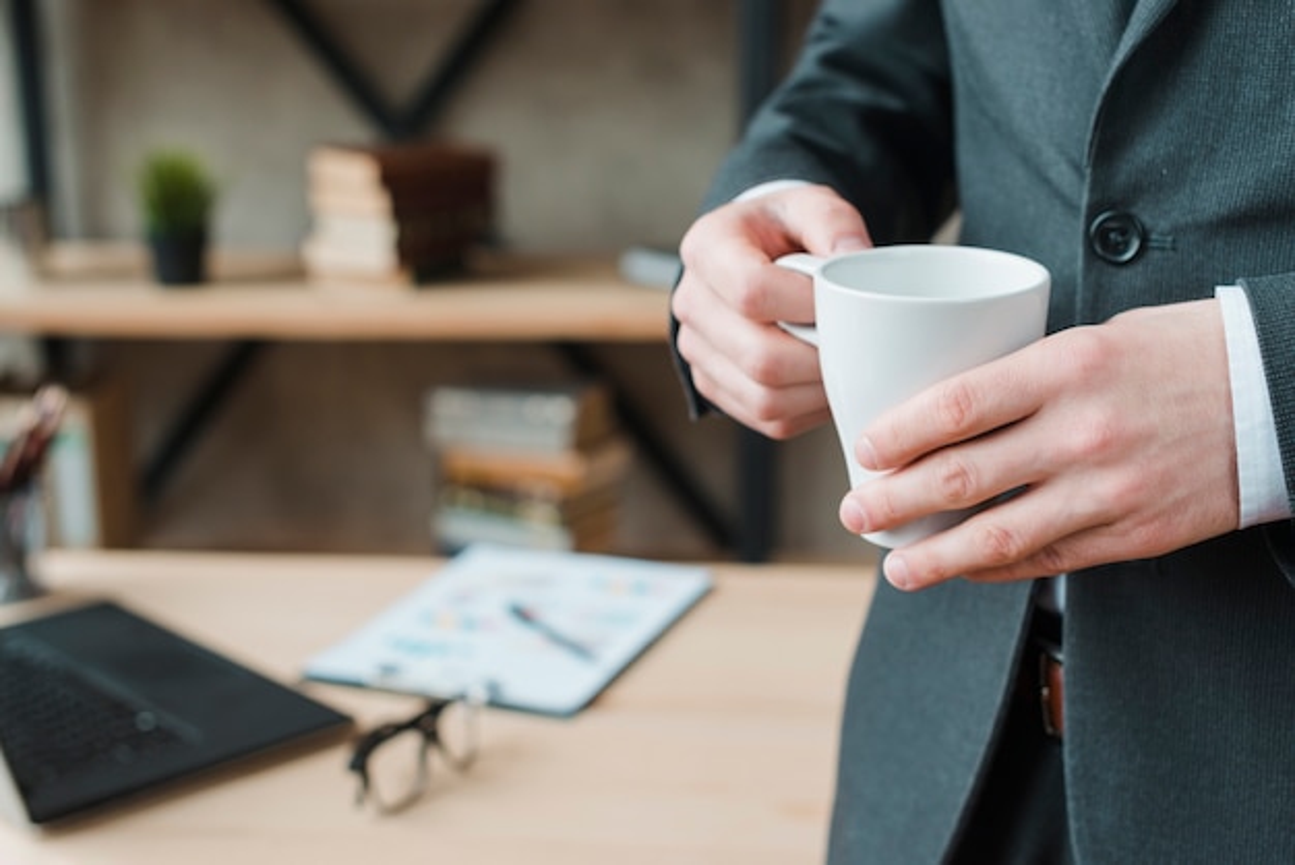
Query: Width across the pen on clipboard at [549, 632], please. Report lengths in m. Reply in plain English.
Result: Close to 0.01 meters.
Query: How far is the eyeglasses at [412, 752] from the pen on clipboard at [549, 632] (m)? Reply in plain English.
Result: Roughly 0.20 meters in a straight line.
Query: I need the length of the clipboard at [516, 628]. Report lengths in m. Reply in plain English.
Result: I make the clipboard at [516, 628] about 0.32 meters.
